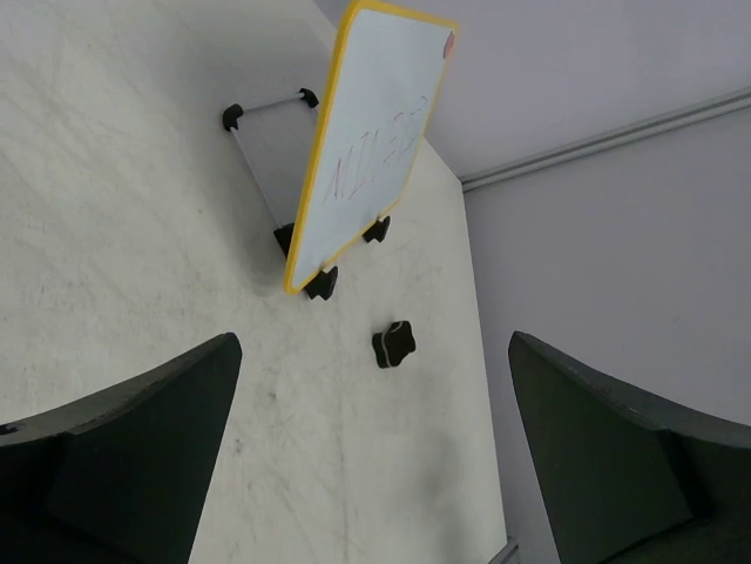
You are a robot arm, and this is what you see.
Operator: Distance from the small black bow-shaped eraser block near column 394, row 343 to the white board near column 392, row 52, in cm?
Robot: 32
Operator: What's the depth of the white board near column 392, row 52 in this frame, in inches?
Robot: 13
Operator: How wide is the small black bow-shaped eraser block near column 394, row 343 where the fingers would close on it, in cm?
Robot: 4
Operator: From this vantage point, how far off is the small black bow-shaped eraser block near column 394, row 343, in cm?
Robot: 54
